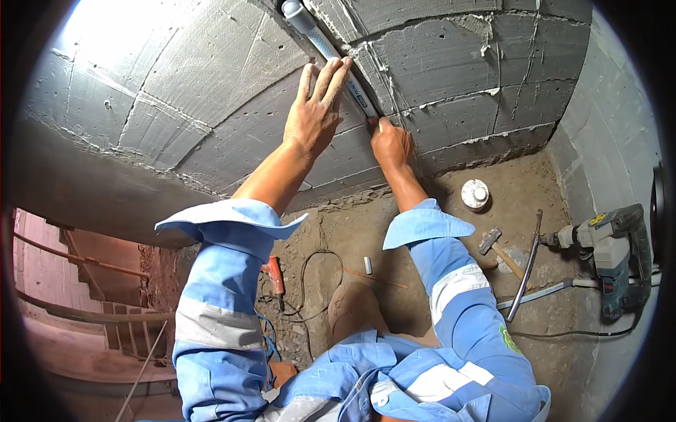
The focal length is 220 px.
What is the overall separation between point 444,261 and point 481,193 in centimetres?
42.6

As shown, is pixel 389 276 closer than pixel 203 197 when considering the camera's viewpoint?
No

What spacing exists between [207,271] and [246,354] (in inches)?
3.77

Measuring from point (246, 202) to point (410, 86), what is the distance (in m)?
0.354

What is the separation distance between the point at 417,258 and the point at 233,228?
0.306 metres

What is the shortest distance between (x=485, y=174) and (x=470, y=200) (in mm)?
165

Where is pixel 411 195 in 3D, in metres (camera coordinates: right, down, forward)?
(0.141, -0.037, 0.389)

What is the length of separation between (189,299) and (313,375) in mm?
173

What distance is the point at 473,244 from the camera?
665mm

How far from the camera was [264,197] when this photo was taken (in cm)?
26.5

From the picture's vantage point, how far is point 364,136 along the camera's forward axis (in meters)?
0.495

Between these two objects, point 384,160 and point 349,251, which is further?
point 349,251

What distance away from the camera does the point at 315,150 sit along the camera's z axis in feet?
1.113

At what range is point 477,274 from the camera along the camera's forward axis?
0.926ft

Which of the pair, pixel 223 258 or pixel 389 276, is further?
pixel 389 276

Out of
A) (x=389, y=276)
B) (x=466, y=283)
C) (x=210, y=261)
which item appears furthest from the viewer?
(x=389, y=276)

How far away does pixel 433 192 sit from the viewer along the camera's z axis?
0.794 m

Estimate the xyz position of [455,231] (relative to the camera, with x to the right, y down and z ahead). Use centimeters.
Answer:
(20.0, 2.8, 32.6)

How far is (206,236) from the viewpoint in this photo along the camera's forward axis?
0.211 m

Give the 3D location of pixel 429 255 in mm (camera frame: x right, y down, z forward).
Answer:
(156, 68, 338)

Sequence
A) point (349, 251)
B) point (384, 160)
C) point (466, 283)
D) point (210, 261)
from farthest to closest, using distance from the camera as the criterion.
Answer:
point (349, 251) > point (384, 160) > point (466, 283) > point (210, 261)

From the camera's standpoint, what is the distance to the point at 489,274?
613 millimetres

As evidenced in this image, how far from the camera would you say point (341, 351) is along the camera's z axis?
0.972 feet
